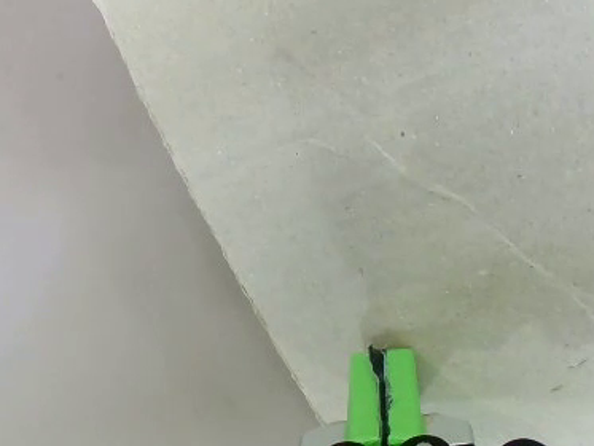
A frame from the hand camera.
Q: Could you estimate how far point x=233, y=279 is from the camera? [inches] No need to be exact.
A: 9
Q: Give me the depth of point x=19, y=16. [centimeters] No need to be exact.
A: 21
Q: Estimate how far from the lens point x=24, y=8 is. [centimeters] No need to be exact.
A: 21
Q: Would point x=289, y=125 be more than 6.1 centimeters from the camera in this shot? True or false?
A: True
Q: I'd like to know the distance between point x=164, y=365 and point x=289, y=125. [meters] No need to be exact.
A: 0.16
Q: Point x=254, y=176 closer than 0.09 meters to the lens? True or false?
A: False
